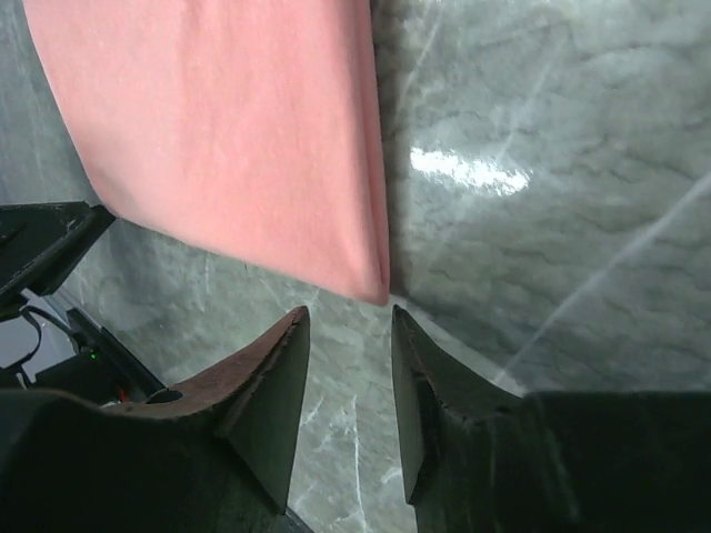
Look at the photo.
(1) am I lined up on the pink cloth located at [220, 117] to within 2.5 centimeters
Return a boolean.
Solution: False
(2) Tell me whether the jaws would still fall short of the pink cloth once pushed 4 centimeters along their axis. Return a boolean.
Solution: True
